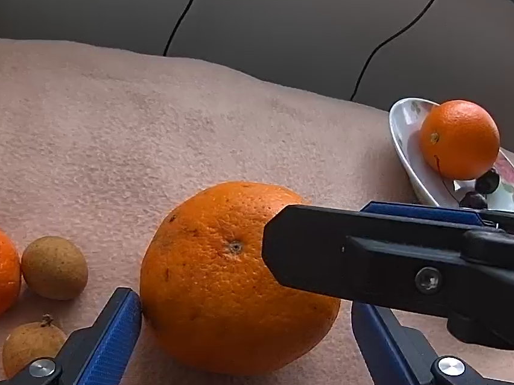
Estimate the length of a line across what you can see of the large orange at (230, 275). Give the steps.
Actual size ≈ 6.6 cm
Endpoints: (199, 192), (267, 373)
Size in the image = √((267 − 199)² + (373 − 192)²) = 193 px
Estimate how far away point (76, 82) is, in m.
0.21
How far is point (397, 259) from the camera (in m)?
0.06
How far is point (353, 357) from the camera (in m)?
0.16
